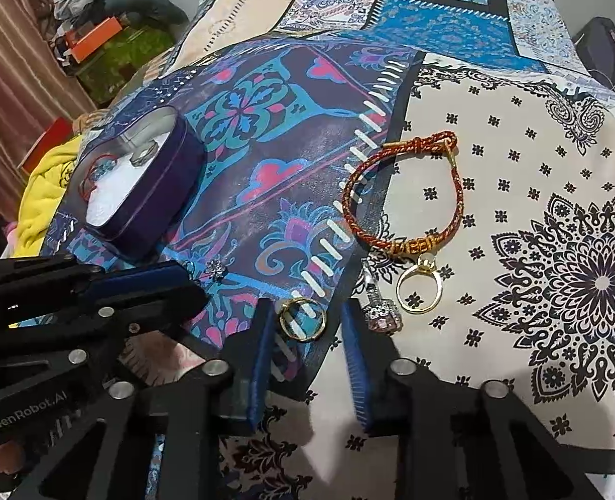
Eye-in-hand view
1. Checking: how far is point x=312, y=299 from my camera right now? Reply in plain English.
The camera depth at point x=312, y=299 is 13.0 cm.
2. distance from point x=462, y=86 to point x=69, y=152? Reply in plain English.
Point x=462, y=86 and point x=69, y=152 sit about 60.9 cm from each other.
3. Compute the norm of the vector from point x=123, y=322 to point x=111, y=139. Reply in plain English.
The estimated distance from point x=111, y=139 to point x=123, y=322 is 15.3 cm.
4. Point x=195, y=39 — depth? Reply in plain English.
Along the camera's viewing axis, point x=195, y=39 is 45.1 cm out.
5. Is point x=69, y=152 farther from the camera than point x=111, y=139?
Yes.
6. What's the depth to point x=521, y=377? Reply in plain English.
The distance from the camera to point x=521, y=377 is 7.7 cm.
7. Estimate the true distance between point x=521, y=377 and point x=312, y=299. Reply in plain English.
Point x=521, y=377 and point x=312, y=299 are 8.8 cm apart.
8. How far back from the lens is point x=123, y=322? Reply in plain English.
The camera is separated from point x=123, y=322 by 10.8 cm.
